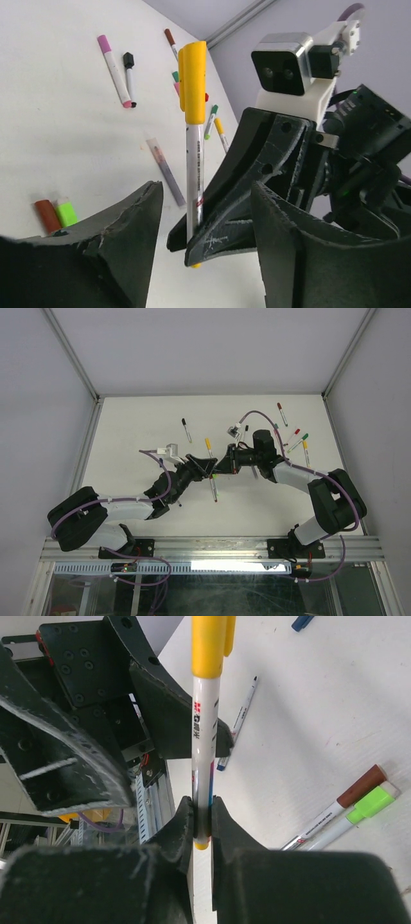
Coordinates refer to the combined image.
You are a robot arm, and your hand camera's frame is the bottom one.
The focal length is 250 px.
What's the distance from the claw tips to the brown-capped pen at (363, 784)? roughly 136 mm
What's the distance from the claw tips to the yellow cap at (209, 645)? roughly 92 mm
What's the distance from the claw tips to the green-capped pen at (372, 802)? roughly 136 mm
